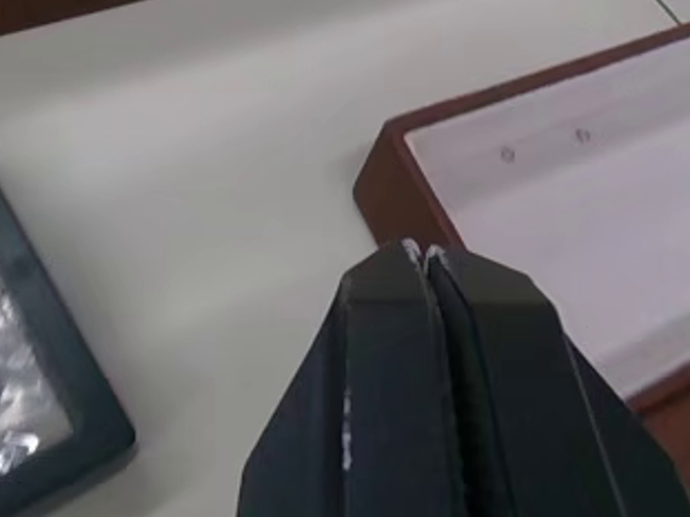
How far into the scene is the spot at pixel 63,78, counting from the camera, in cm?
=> 17.9 centimetres
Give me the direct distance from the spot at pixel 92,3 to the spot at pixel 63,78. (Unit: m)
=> 0.018 metres
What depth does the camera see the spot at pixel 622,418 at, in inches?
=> 2.7 inches
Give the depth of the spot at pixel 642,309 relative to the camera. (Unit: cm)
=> 17.2 centimetres
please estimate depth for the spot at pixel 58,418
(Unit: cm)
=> 14.5 centimetres
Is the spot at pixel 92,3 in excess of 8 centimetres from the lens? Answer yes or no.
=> yes
